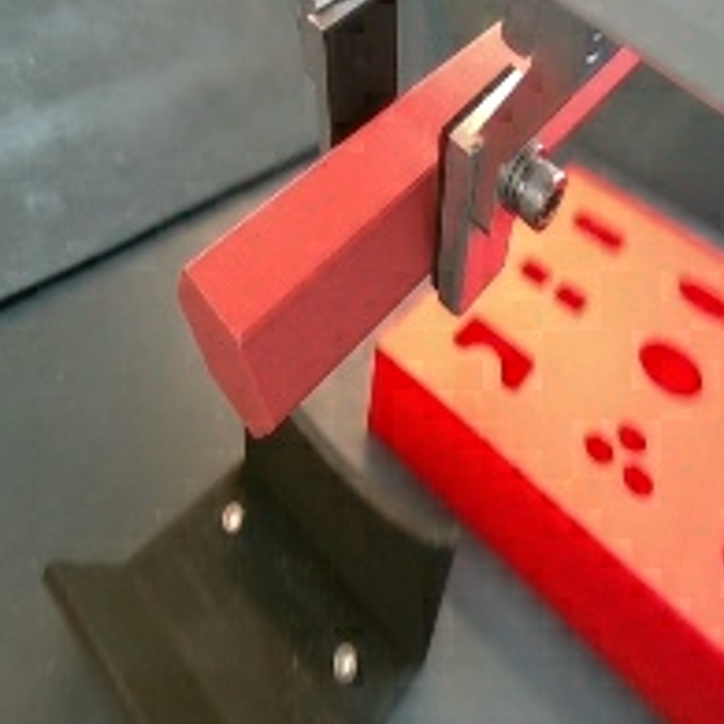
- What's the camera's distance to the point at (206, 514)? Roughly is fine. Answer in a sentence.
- From the viewpoint of this photo, the point at (206, 514) is 0.29 metres away.
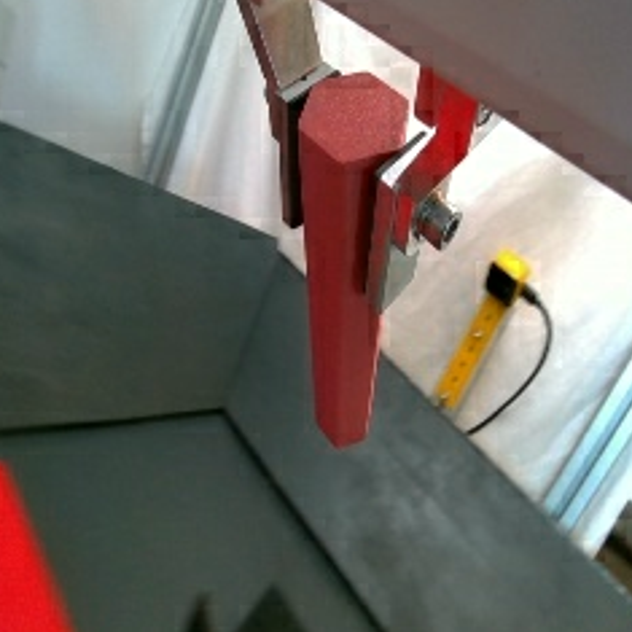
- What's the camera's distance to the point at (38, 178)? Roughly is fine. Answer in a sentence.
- From the viewpoint of this photo, the point at (38, 178) is 0.39 metres away.
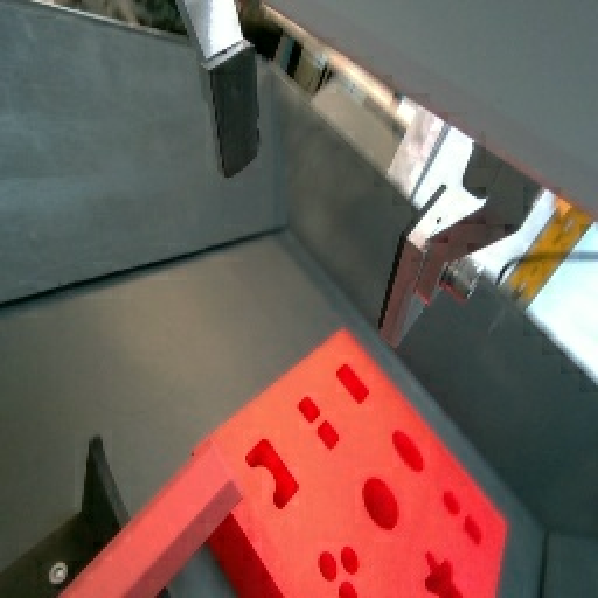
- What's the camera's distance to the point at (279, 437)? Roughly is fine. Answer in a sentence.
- From the viewpoint of this photo, the point at (279, 437) is 0.31 metres away.
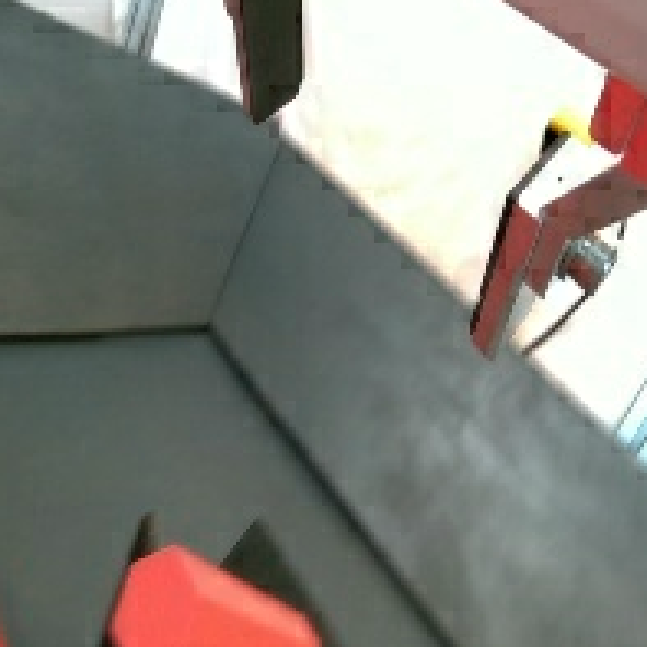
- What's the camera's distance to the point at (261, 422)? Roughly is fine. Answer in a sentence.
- From the viewpoint of this photo, the point at (261, 422) is 0.49 metres away.
